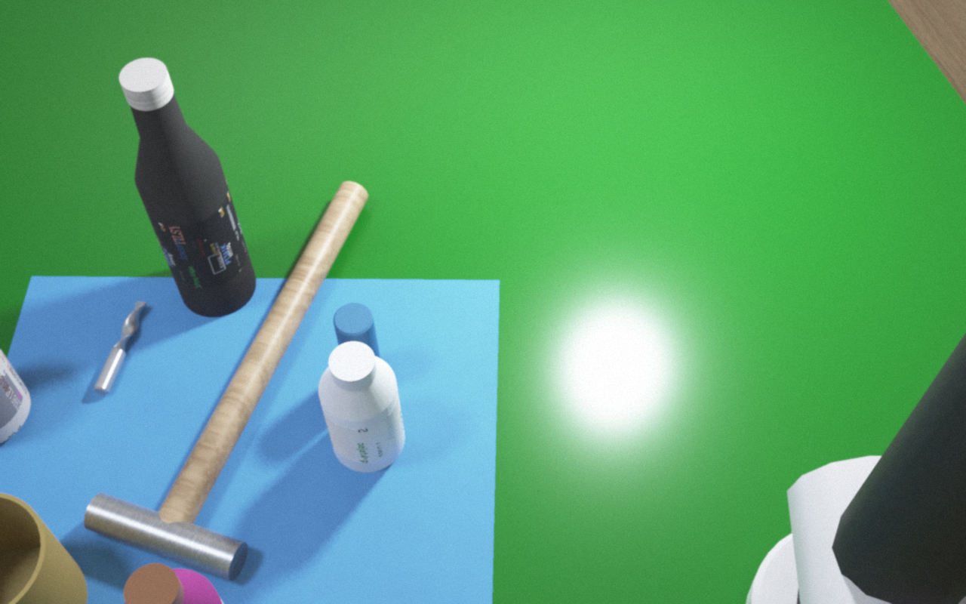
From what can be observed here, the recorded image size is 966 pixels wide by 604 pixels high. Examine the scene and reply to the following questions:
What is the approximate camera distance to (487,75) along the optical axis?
105.7cm

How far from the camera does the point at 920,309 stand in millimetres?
903

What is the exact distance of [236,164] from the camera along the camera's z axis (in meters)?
1.00

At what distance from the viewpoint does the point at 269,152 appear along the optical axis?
1.01 meters

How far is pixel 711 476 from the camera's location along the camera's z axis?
2.712 ft

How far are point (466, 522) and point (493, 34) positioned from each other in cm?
48.9

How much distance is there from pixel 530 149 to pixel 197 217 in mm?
314

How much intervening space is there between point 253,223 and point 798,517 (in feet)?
1.65

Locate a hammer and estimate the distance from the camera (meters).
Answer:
(230, 418), 0.833 meters

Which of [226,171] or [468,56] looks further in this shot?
[468,56]

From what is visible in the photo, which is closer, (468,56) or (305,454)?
(305,454)

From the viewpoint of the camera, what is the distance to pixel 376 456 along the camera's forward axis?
2.679ft

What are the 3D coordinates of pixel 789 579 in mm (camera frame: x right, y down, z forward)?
(195, 177, 746)

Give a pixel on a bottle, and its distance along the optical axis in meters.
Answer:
(186, 198), 0.798 meters

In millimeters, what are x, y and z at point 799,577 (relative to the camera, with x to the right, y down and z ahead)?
(184, 160, 679)

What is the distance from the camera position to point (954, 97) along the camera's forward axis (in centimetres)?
102.9

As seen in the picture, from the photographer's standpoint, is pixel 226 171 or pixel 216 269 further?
pixel 226 171

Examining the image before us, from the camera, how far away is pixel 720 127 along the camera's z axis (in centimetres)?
101.5
